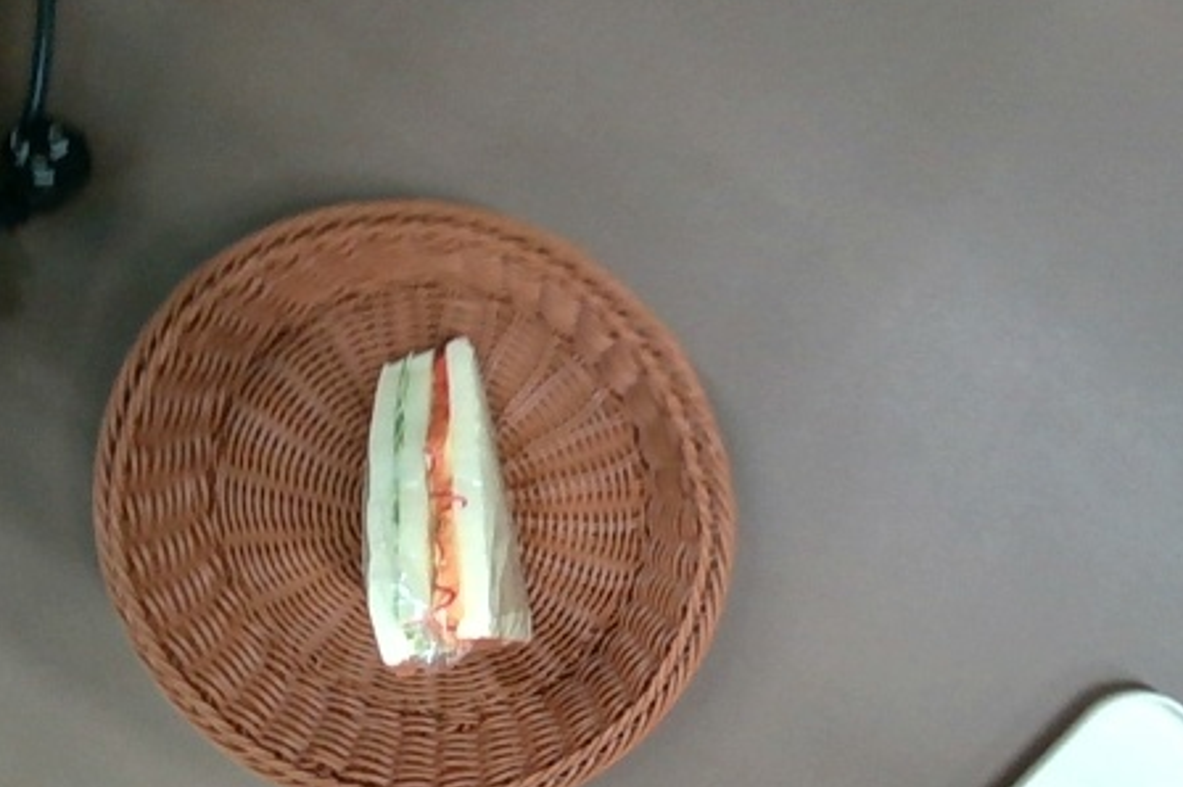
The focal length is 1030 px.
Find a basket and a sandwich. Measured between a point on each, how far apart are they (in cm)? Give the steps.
Basket: at (220, 600), depth ~ 51.4 cm
Sandwich: at (439, 508), depth ~ 43.0 cm
Offset across the image ~ 13.5 cm
Depth offset = 51.4 - 43.0 = 8.4 cm
Straight-line distance = sqrt(offset across the image**2 + depth offset**2) = sqrt(13.5**2 + 8.4**2) = 15.9 cm
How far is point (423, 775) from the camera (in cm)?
50.6
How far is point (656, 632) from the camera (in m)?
0.493
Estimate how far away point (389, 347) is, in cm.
48.8
